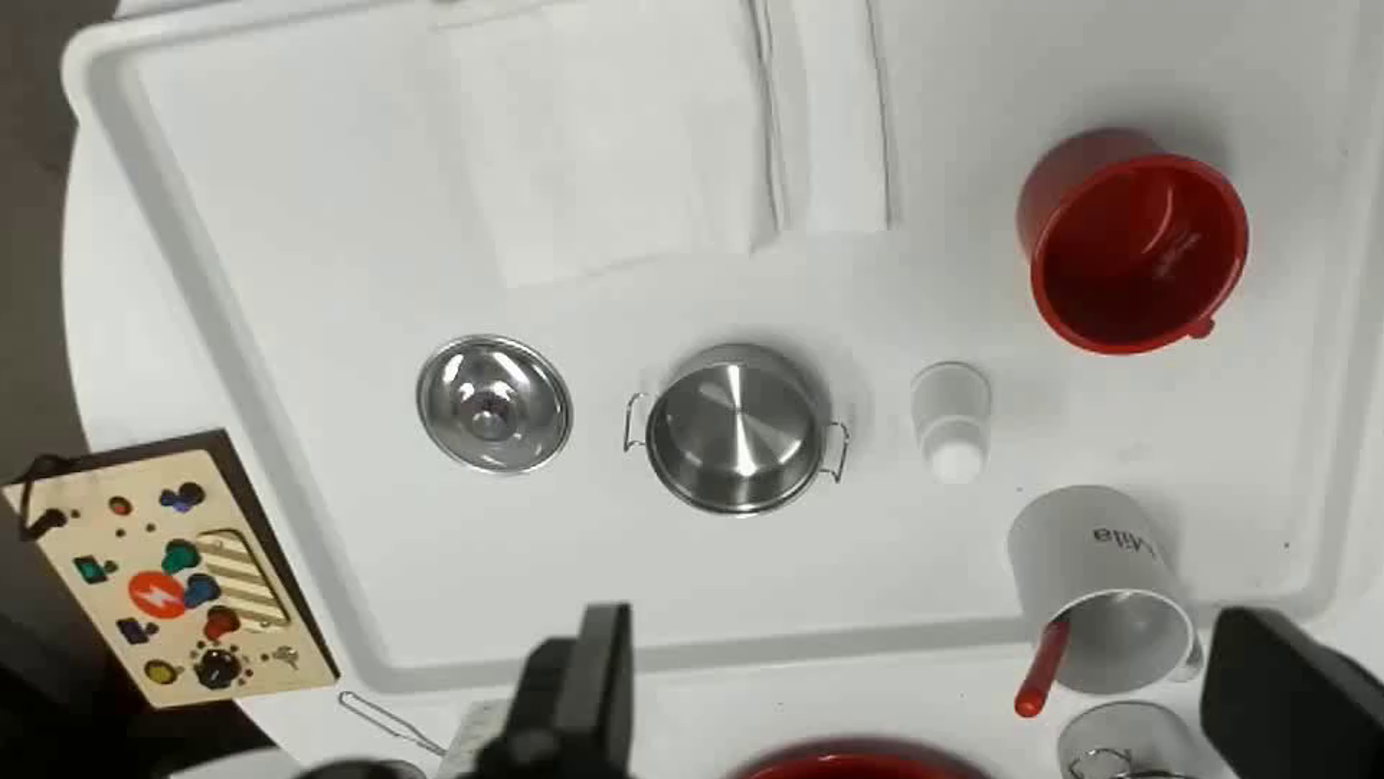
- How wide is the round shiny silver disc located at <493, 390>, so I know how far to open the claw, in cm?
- Probably around 9.1 cm.
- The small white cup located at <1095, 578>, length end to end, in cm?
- 12.2 cm.
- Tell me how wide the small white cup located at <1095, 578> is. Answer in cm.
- Around 8.2 cm across.
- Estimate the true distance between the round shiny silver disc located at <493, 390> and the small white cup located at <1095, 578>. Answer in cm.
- Around 35.3 cm.
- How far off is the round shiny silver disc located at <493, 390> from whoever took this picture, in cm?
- I'd estimate 61.9 cm.
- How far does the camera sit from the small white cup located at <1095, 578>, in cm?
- Looks like 56.1 cm.
